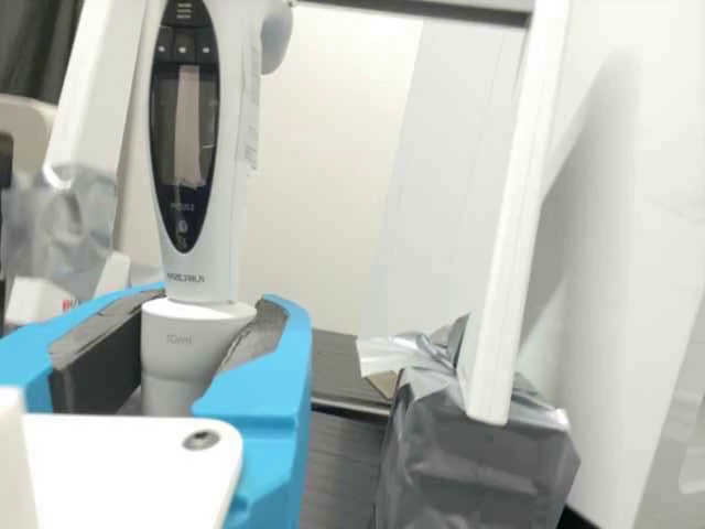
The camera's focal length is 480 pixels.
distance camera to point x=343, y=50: 1030 mm
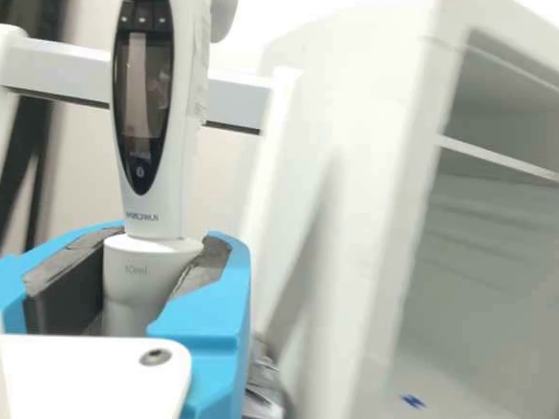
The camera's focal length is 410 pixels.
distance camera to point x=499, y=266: 548 mm
